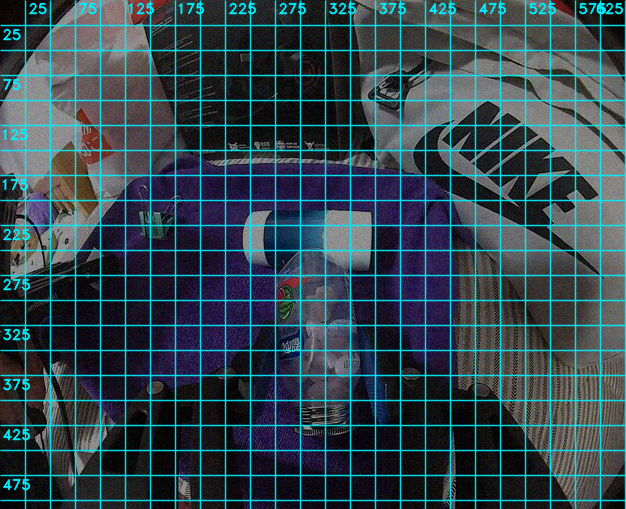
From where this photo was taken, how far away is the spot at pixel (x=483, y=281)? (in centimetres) 14cm.
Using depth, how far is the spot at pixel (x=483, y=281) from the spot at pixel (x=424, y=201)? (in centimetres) 7cm.
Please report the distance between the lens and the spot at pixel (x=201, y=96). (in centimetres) 19cm.
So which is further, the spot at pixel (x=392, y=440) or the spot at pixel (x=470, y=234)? The spot at pixel (x=470, y=234).
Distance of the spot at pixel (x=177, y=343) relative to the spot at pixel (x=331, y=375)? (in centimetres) 11cm.
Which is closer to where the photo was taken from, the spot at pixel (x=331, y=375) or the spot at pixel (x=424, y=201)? The spot at pixel (x=331, y=375).
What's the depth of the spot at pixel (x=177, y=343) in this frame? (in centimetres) 13cm.
